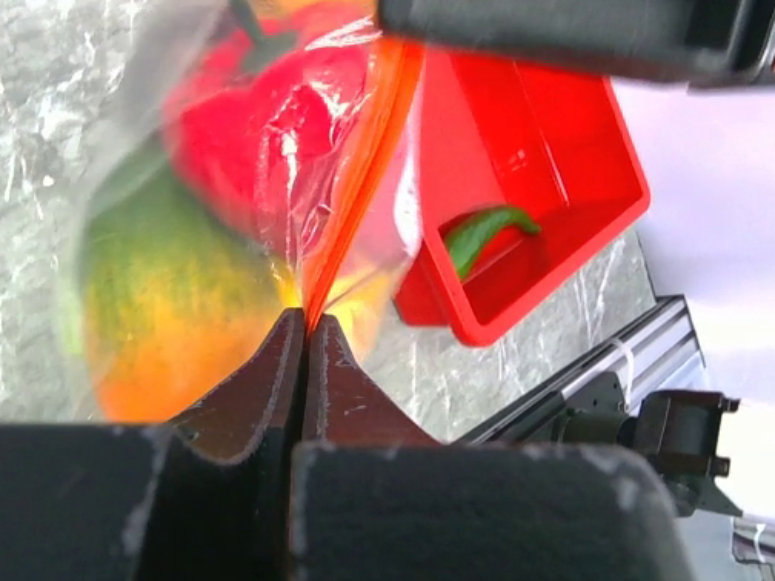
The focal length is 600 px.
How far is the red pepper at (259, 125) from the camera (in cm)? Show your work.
Physical span ≈ 6.5 cm
Edges: (228, 223), (294, 15)
Span in pixels = √((294 - 228)² + (223 - 15)²) = 218 px
Distance = focal length × physical span / span in pixels = 600 × 6.5 / 218 = 17.9 cm
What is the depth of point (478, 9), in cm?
14.3
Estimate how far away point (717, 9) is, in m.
0.129
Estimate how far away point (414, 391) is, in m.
0.456
